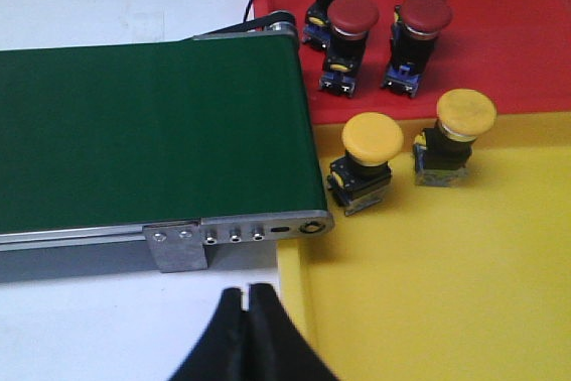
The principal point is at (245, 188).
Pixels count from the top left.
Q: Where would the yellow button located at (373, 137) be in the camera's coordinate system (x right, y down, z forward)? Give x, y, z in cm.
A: (8.0, -3.2, 30.9)
